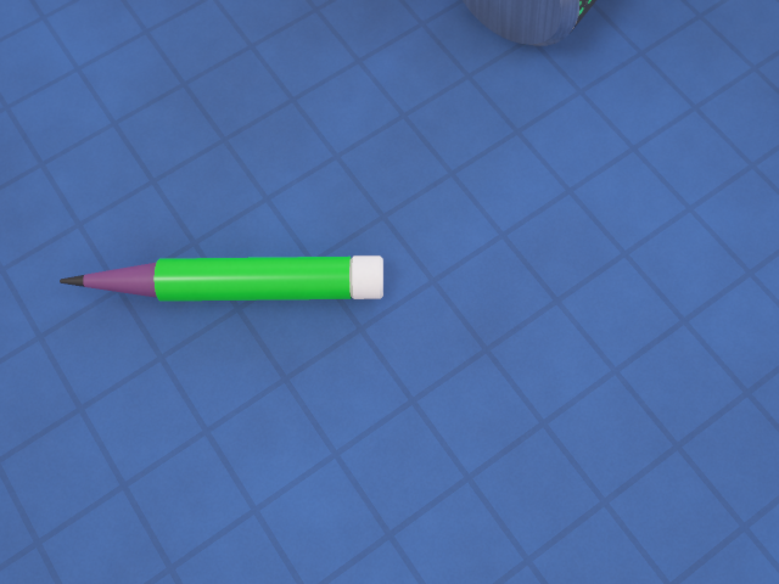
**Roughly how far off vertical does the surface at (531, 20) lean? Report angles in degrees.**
0 degrees.

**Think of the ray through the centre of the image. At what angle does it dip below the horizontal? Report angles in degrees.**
69 degrees.

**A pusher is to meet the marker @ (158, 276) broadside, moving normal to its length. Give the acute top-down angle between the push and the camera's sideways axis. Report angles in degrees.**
88 degrees.

